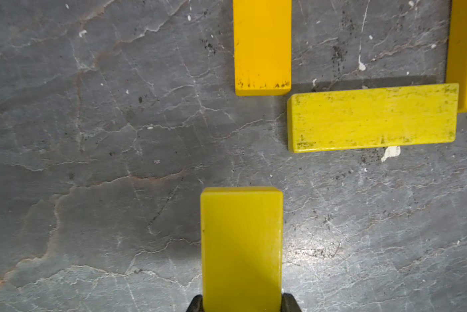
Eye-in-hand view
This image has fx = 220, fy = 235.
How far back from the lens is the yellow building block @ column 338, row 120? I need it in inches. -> It's about 4.7 inches away.
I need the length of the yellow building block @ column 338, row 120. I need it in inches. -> Around 3.6 inches long.
